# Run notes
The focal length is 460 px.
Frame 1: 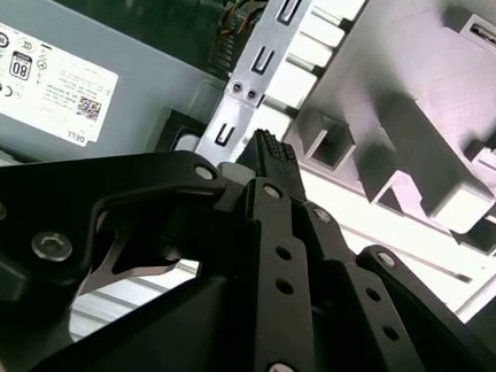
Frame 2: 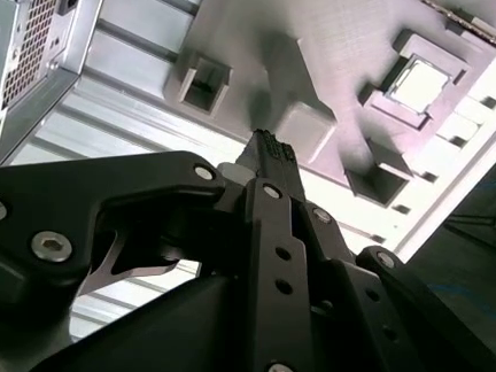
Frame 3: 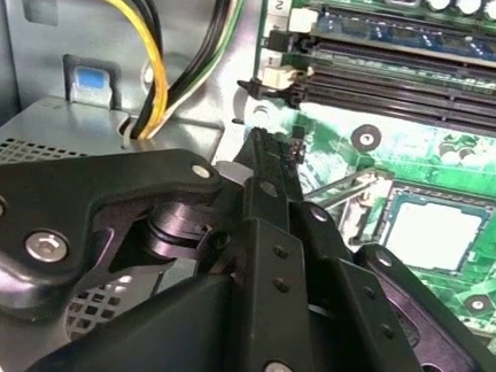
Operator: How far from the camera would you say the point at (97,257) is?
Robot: About 9.6 cm.
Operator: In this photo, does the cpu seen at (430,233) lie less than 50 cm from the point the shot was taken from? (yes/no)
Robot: Yes.
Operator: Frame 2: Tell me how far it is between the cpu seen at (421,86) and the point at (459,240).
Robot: About 135.6 cm.
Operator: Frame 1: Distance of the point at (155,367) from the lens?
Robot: About 6.5 cm.
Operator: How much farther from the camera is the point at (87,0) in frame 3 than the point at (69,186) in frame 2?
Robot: 9.2 cm.
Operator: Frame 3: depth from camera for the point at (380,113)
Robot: About 17.3 cm.
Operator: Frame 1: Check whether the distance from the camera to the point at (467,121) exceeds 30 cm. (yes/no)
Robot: Yes.
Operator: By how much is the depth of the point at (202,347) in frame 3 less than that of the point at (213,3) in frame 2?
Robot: 26.0 cm.
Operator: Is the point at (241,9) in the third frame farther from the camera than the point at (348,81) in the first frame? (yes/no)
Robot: No.
